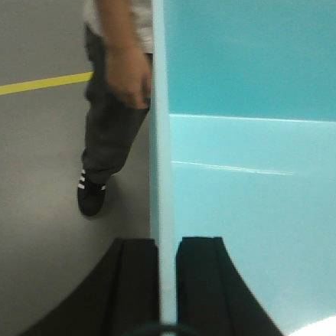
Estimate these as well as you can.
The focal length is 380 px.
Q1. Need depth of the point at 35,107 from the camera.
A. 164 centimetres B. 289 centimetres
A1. A

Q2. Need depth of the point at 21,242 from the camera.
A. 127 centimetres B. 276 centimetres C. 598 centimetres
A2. A

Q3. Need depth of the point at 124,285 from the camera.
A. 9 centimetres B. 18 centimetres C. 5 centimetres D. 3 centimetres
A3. A

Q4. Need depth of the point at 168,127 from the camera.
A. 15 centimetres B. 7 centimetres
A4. A

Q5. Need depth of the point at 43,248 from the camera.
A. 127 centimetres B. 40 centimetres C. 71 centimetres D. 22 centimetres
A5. A

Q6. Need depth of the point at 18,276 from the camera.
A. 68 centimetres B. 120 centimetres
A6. B

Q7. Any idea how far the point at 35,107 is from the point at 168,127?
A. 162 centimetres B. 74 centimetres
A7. A

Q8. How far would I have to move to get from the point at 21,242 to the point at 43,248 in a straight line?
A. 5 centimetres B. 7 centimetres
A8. B

